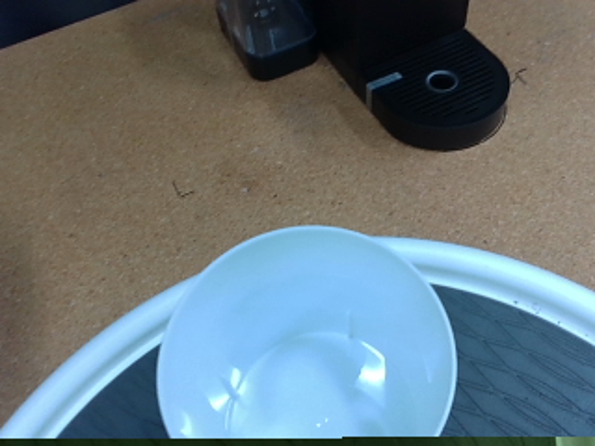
Q1. Is point <369, 335> in excess of 10 centimetres from the lens? Return a boolean.
A1. True

Q2. what is distance between point <257, 298> and point <56, 164>
Answer in centimetres.
A2. Approximately 42.8 centimetres.

Q3. Verify: point <309, 36> has smaller depth from the camera than point <465, 322>. Return a boolean.
A3. False

Q4. Where along the depth axis is point <348, 376>, counting from the camera in centimetres?
A4. 20.4 centimetres or so.

Q5. Estimate how far from the lens point <56, 164> is. Answer in centimetres.
A5. Its depth is about 54.0 centimetres.

